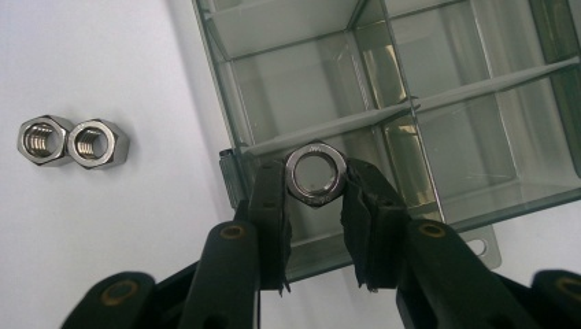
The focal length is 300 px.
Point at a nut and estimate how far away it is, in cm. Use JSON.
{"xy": [43, 133], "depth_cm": 13.8}
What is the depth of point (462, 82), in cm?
14.8
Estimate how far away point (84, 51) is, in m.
0.143
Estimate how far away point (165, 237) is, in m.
0.144
